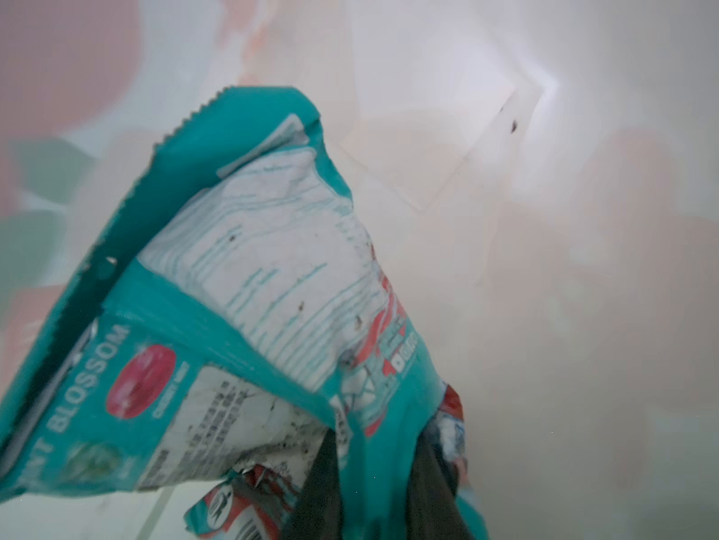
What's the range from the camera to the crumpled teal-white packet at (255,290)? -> 6.9 centimeters
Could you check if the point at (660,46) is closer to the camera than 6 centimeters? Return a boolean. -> false
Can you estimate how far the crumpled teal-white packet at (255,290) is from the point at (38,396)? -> 4.7 centimeters
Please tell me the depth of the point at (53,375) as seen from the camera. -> 6.7 centimeters
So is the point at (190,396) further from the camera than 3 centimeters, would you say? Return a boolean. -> true
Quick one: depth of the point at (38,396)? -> 6.5 centimeters
